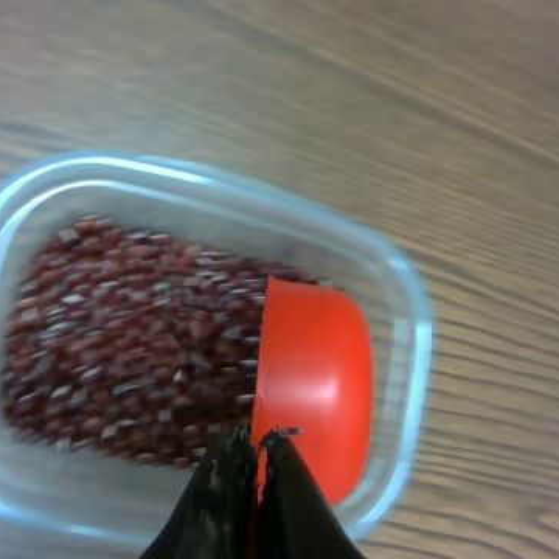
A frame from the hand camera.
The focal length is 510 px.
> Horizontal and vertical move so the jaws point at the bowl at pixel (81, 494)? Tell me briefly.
Correction is 5.9 cm to the left and 5.9 cm down.
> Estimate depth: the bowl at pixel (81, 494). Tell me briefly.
It's roughly 16.1 cm from the lens.
